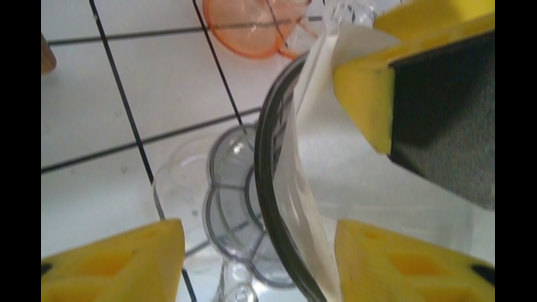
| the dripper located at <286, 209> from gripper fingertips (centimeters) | 1.2 |
